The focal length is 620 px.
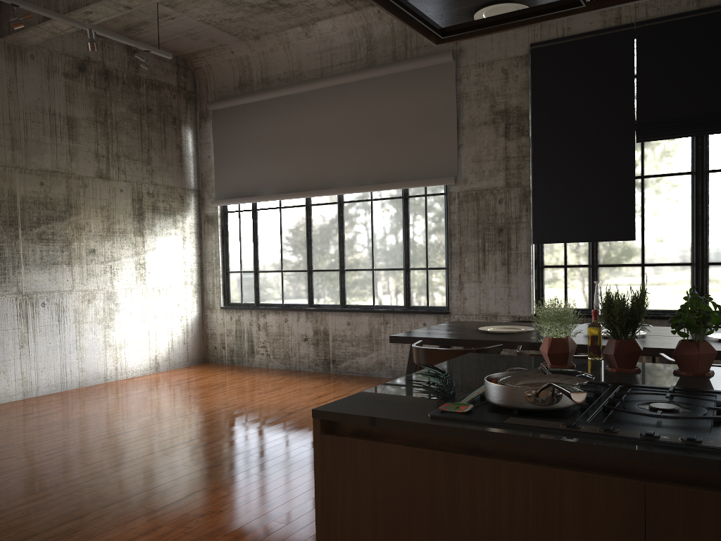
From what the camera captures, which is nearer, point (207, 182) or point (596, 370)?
point (596, 370)

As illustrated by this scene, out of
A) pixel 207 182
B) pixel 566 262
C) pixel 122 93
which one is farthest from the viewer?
pixel 207 182

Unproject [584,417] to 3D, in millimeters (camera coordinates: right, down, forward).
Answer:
(582, 330, 1625)

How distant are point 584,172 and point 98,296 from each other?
697 centimetres

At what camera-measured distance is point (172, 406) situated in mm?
7638

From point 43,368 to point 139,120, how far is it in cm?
407

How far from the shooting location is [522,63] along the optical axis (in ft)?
26.0

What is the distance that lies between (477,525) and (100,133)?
30.1 ft

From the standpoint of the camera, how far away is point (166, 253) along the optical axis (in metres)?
10.3

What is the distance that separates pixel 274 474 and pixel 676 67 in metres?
6.19

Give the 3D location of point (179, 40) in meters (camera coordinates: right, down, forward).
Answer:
(-2.84, -3.93, 9.82)

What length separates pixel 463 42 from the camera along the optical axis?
8.32 m

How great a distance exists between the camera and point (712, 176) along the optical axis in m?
7.00

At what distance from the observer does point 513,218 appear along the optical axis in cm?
809

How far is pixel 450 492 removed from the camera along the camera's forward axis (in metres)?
1.60

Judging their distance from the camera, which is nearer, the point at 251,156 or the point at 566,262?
the point at 566,262

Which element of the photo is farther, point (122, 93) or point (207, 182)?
point (207, 182)

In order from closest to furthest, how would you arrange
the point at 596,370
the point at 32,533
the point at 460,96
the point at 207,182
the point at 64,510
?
the point at 596,370 → the point at 32,533 → the point at 64,510 → the point at 460,96 → the point at 207,182

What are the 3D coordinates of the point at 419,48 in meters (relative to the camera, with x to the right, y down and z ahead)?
(0.82, -3.35, 8.67)

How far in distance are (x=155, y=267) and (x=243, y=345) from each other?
76.4 inches

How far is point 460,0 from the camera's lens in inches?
79.6

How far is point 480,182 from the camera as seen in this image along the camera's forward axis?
27.2 ft

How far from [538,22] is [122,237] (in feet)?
28.0
